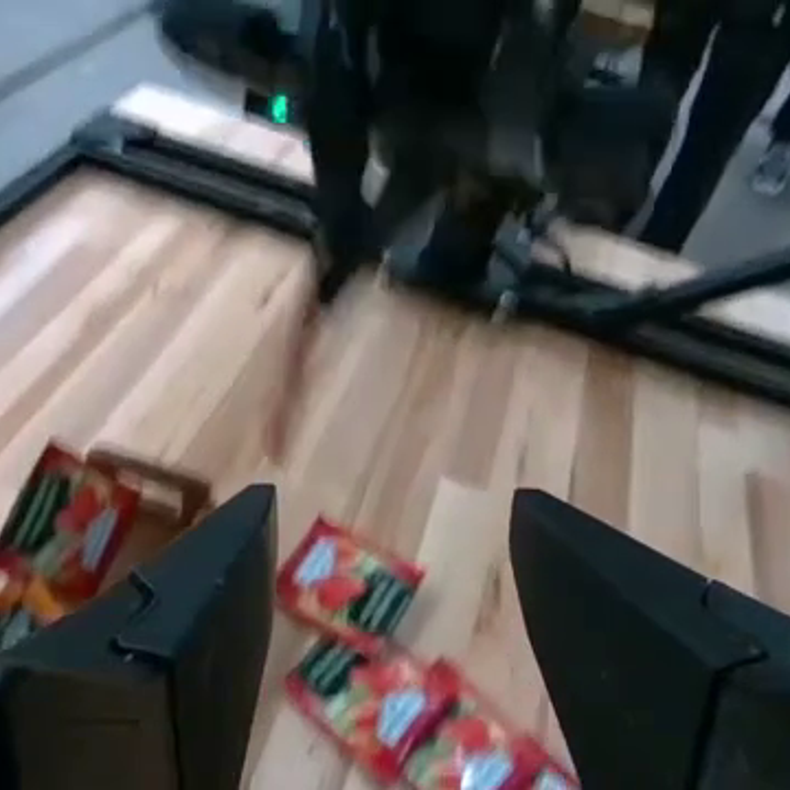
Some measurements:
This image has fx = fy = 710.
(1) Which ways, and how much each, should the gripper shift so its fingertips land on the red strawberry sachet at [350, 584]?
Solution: 0.7 cm left, 18.9 cm down and 26.0 cm forward
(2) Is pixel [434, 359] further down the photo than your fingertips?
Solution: No
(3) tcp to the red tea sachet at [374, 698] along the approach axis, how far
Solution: Around 20.3 cm
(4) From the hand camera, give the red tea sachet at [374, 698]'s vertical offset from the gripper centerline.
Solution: 22.1 cm down
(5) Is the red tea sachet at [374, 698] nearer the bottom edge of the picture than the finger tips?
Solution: Yes
